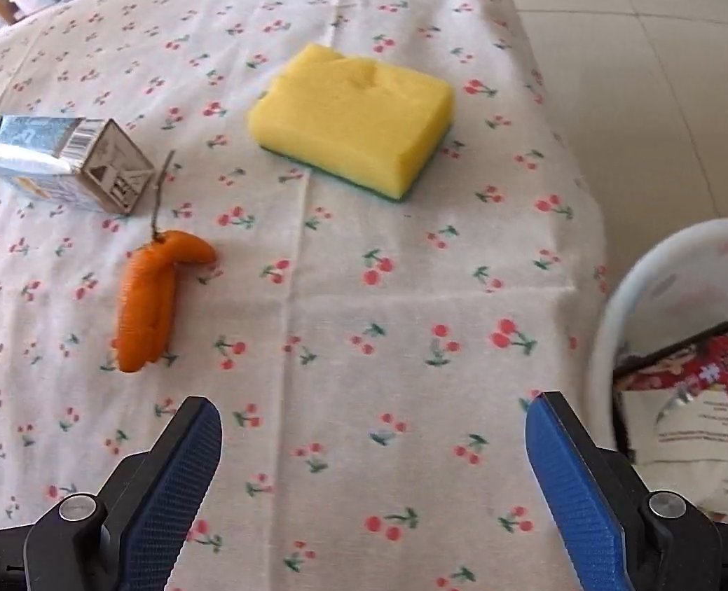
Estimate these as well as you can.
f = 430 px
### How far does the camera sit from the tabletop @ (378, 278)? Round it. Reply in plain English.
22 cm or so.

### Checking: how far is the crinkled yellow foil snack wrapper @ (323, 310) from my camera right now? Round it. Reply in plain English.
I don't see a crinkled yellow foil snack wrapper.

